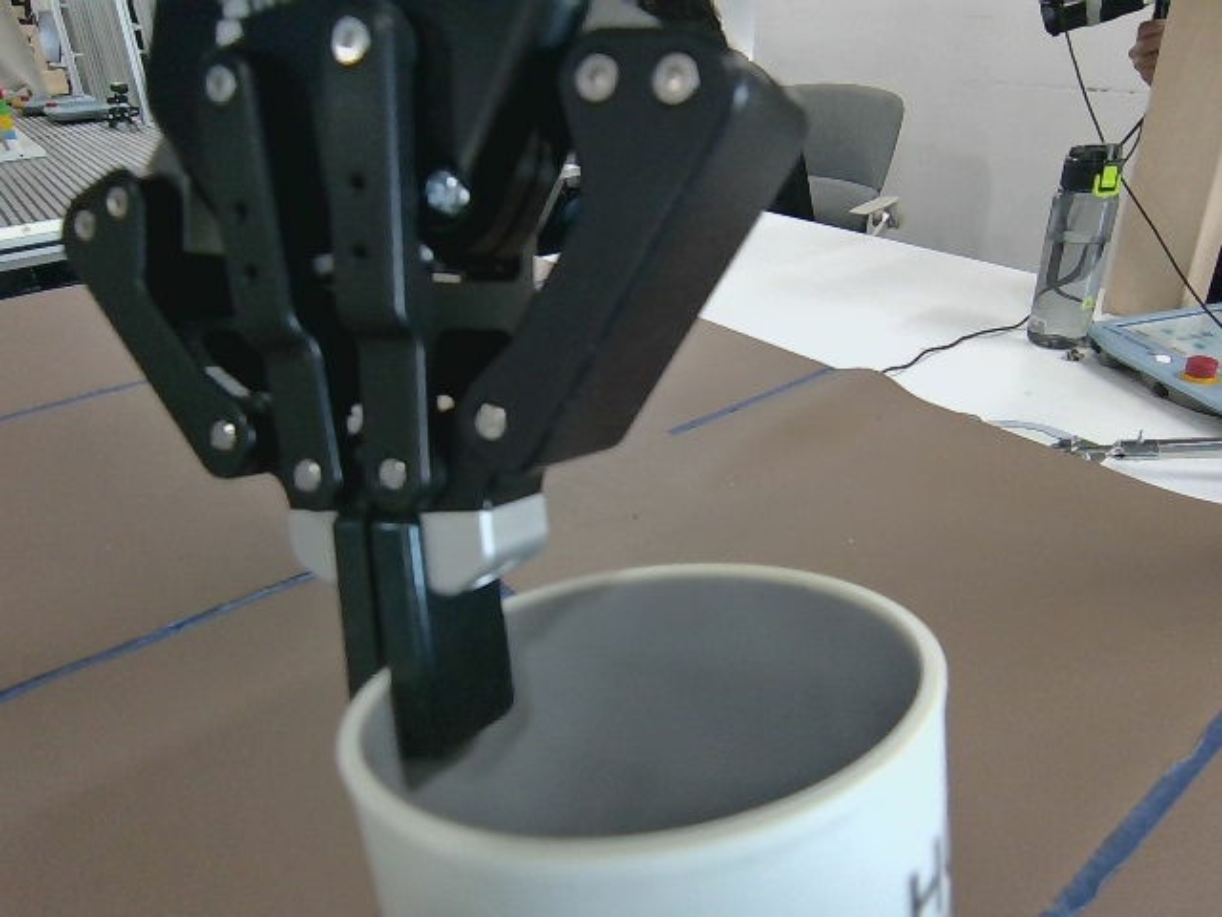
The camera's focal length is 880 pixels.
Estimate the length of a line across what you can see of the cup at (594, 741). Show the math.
True span ≈ 8.9 cm
Endpoints: (338, 741), (944, 741)
Span in pixels = 944 − 338 = 606 px
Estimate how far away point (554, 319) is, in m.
0.126
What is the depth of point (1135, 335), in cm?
101.1
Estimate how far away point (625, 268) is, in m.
0.120
